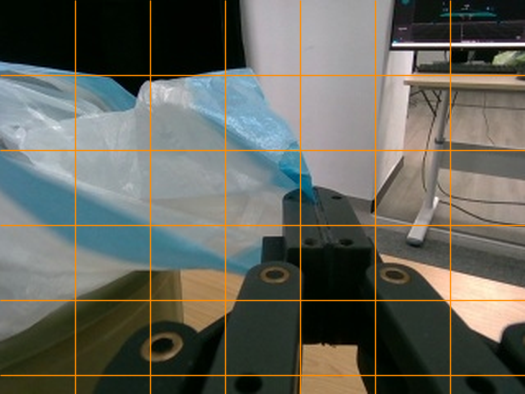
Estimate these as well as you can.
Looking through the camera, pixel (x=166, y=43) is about 4.8 ft away.
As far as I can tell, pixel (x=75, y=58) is 4.4 ft from the camera.
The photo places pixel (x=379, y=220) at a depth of 5.9 ft.
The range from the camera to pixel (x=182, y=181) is 0.5 ft.
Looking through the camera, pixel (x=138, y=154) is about 0.5 ft away.
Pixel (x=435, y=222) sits 5.8 ft from the camera.
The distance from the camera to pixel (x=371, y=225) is 5.9 ft.
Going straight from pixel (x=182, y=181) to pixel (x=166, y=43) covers 5.0 ft.
